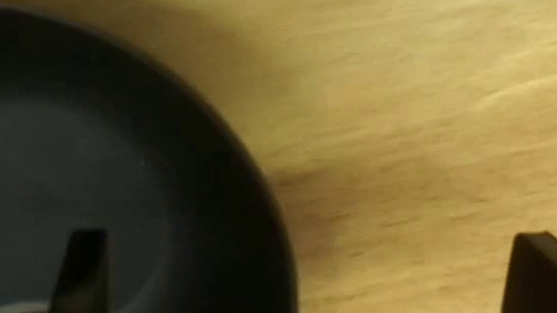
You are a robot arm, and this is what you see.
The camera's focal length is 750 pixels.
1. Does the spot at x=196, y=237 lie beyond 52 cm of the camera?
No.
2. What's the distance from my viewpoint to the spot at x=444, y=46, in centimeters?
Around 25.2 cm.
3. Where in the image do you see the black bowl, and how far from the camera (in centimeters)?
x=2, y=166, 24.9 cm
